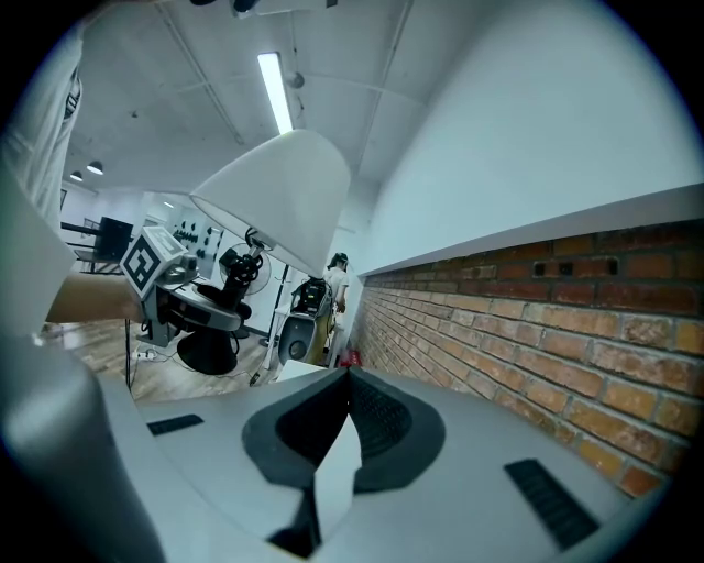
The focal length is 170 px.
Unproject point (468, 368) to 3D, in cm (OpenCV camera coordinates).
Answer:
(37.5, 28.4, 44.1)

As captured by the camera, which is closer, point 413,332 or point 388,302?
point 413,332

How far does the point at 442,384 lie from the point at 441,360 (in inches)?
3.70

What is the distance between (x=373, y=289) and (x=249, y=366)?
1.696m

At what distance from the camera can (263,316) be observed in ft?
8.070

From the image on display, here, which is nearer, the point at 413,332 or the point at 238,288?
the point at 238,288

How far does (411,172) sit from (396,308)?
1.073 meters

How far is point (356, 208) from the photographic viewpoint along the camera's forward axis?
2582mm

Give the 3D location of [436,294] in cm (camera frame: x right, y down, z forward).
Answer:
(40.3, 5.9, 75.4)

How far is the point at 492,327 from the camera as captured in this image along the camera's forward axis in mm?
410

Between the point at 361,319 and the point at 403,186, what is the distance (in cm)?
152.2

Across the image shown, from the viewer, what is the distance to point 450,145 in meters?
0.615

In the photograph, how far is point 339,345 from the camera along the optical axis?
2265 mm

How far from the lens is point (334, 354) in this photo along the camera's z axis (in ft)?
6.876

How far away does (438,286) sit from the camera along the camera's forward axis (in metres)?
0.752

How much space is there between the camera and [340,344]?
229.3 centimetres

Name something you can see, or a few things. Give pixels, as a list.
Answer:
- shade (282, 198)

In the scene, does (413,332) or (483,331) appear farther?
(413,332)
